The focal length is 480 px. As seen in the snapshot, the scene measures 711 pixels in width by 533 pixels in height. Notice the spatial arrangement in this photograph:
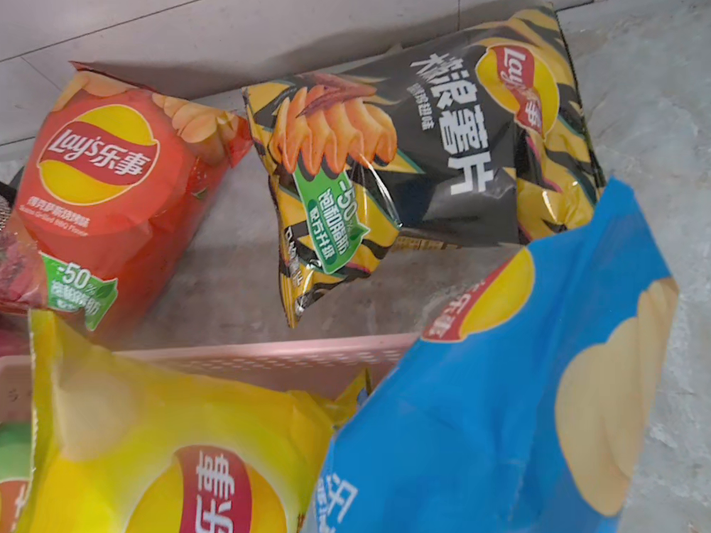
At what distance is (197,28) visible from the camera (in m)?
0.350

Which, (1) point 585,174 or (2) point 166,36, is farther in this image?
(2) point 166,36

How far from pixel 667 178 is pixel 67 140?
393mm

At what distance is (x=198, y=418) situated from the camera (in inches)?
8.29

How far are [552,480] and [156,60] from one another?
0.389m

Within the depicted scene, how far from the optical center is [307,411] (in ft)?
0.839

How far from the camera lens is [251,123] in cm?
32.7

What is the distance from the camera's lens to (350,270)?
28.6 centimetres

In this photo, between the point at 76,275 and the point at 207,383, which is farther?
the point at 76,275

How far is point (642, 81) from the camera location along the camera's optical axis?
337 mm

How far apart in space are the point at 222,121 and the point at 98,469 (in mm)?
233

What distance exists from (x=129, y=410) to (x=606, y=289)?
0.180 metres

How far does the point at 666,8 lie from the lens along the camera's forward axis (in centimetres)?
34.4

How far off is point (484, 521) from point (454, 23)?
13.83 inches

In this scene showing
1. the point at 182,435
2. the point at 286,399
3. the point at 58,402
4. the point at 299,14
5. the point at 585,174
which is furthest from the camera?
the point at 299,14

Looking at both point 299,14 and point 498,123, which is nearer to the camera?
point 498,123

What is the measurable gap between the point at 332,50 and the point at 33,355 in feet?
0.994

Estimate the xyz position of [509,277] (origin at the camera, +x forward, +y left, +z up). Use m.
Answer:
(0.135, -0.041, -0.003)

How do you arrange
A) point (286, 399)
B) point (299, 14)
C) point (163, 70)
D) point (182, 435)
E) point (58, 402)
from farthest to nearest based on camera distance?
point (163, 70), point (299, 14), point (286, 399), point (182, 435), point (58, 402)

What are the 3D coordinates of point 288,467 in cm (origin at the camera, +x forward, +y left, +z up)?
(22.7, 3.4, -9.2)

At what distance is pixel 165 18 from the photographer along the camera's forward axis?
33.9cm

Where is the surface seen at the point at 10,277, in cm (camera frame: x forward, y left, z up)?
(28.6, 22.5, -0.7)

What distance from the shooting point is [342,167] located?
261mm
